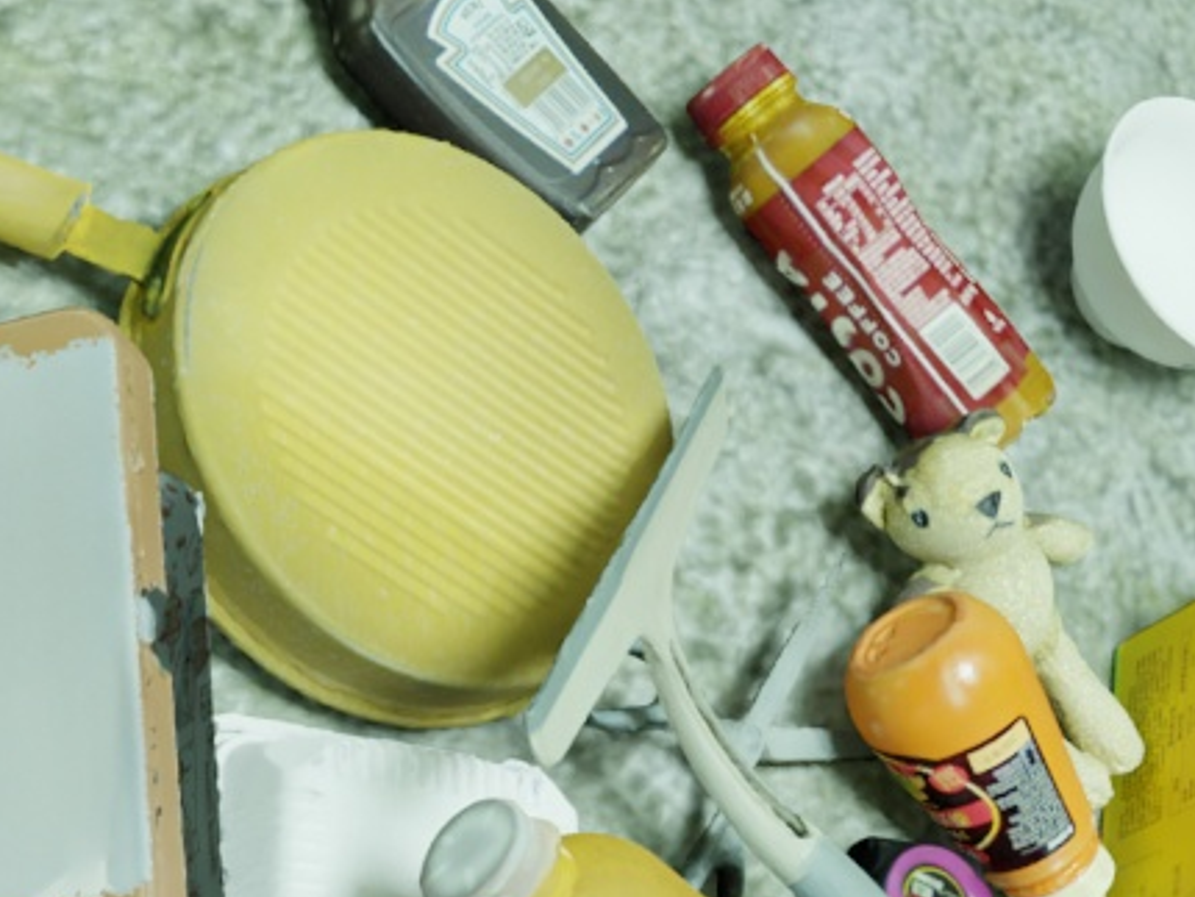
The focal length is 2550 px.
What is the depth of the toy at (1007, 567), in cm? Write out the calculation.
Endpoints: (895, 463), (1139, 767)
Actual span ≈ 14.7 cm
Apparent span = √((1139 - 895)² + (767 - 463)²) = 390 px
Distance = focal length × actual span / apparent span = 2550 × 14.7 / 390 = 96.1 cm
